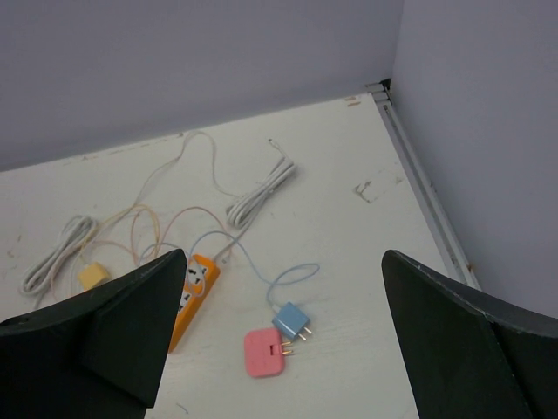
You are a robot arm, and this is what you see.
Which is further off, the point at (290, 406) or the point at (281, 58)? the point at (281, 58)
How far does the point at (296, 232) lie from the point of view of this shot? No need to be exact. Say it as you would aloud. sixty-two centimetres
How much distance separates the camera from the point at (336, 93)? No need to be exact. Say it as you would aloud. seventy-nine centimetres
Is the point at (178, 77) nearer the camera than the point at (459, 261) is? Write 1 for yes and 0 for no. 0
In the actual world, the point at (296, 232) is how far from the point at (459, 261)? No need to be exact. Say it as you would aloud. twenty-eight centimetres
